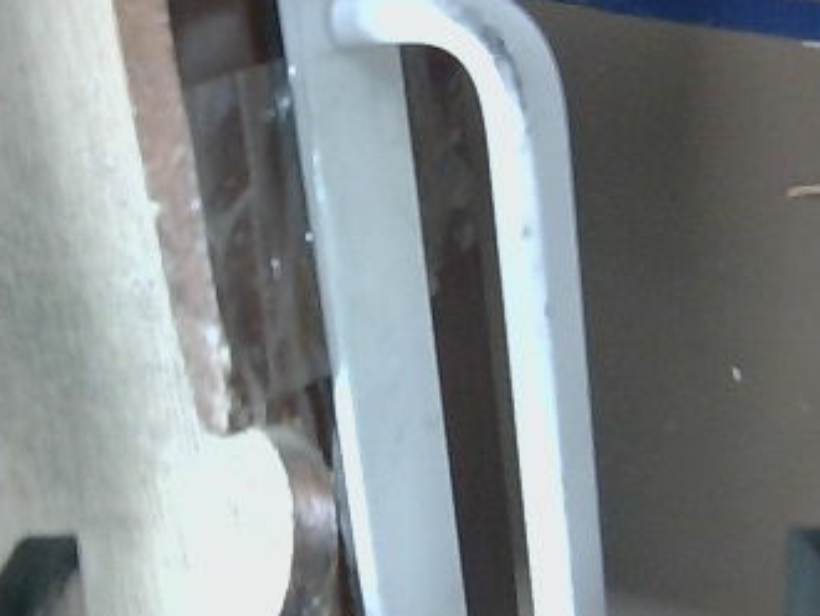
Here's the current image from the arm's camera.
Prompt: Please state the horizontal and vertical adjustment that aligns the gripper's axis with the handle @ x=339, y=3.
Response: left by 1.3 cm; up by 7.4 cm

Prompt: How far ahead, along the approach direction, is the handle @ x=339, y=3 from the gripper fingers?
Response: approximately 1.2 cm

